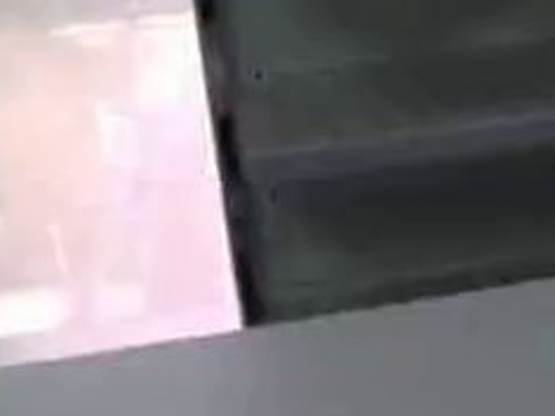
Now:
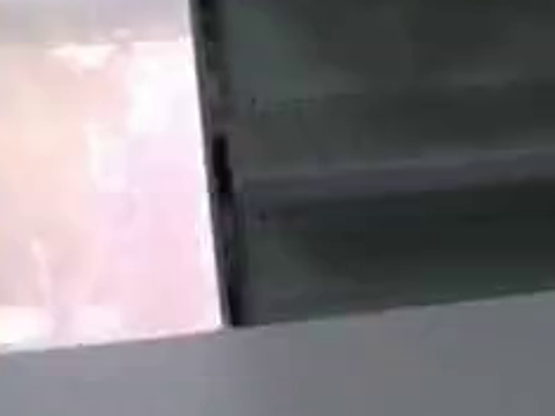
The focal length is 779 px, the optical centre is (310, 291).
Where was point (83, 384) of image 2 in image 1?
[86, 399]
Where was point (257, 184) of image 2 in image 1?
[266, 163]
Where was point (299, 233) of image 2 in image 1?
[313, 208]
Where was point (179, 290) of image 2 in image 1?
[195, 266]
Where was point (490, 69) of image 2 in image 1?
[505, 28]
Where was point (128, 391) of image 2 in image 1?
[134, 405]
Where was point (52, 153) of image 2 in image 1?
[57, 137]
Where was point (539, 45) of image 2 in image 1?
out of view
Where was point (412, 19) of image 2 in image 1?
out of view
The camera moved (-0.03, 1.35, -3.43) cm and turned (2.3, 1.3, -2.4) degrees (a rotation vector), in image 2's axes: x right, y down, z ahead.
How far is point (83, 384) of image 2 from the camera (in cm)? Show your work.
Match in image 1: (86, 399)
Lens distortion: small
Without the rotation = (86, 399) rotated by (-2.3, -1.3, 2.4) degrees = (60, 422)
Disparity in y = 422 - 384 = 38 px
Pixels from centre = 422 - 291 = 131 px
Depth = (focal length × move down - pixels from centre × move ahead) / disparity = (779 × 1.35 - 131 × (-3.43)) / 38 = (1051.65 - (-449.33)) / 38 = 1500.98 / 38 = 39.5 cm
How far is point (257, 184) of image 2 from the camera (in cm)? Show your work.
Match in image 1: (266, 163)
Lens distortion: small
Without the rotation = (266, 163) rotated by (-2.3, -1.3, 2.4) degrees = (253, 193)
Disparity in y = 193 - 184 = 9 px, too small to triangulate
Depth ≈ 95.5 cm
